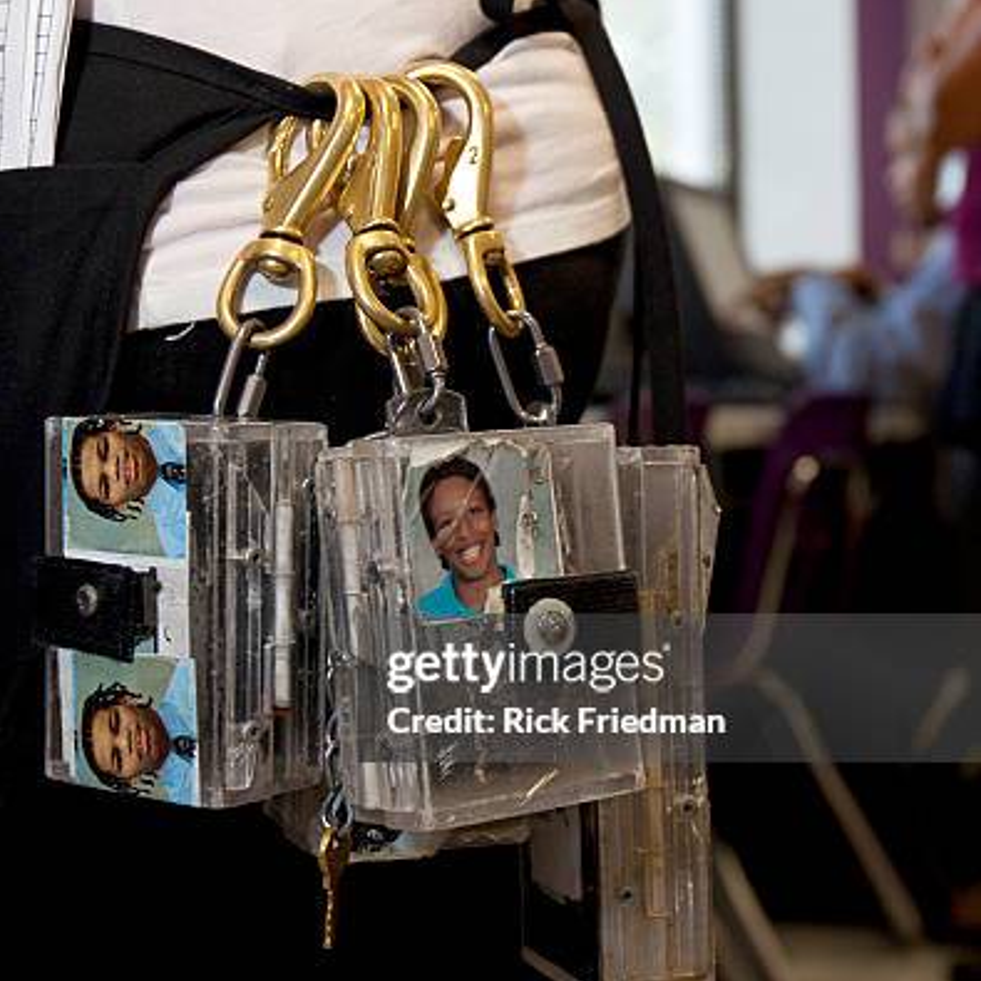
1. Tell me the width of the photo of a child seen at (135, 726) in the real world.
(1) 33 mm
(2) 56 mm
(2) 56 mm
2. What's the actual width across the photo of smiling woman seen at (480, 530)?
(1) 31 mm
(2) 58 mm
(2) 58 mm
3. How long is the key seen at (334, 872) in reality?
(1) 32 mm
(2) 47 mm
(2) 47 mm
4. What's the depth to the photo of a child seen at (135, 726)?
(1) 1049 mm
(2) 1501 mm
(1) 1049 mm
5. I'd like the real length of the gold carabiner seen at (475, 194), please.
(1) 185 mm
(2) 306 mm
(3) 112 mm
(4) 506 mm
(3) 112 mm
